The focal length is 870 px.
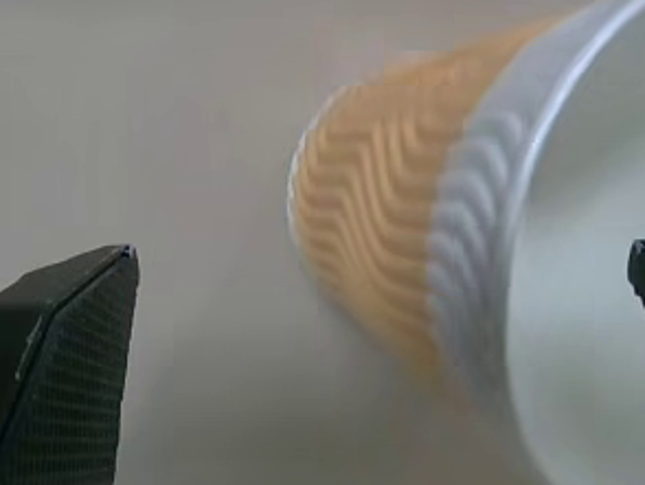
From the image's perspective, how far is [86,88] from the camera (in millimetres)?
156

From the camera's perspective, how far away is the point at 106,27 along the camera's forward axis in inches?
6.12

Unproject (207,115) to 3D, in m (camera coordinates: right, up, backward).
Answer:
(-0.022, 0.024, -0.166)

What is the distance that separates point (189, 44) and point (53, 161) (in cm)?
3.3

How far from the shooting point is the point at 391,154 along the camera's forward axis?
129 millimetres

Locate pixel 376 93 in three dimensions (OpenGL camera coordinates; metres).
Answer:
(0.010, 0.027, -0.155)

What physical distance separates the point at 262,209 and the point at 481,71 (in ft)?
0.224

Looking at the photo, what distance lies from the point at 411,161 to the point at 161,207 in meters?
0.061

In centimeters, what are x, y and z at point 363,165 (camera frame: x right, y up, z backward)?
(0.7, 1.2, -14.1)

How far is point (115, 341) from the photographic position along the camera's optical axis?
0.095 m

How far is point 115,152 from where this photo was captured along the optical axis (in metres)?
0.159

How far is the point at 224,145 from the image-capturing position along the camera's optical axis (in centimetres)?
16.8

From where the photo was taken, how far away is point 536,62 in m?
0.104

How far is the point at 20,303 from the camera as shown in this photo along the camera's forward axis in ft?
0.254

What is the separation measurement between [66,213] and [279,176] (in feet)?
0.137

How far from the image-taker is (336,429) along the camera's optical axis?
0.589 feet
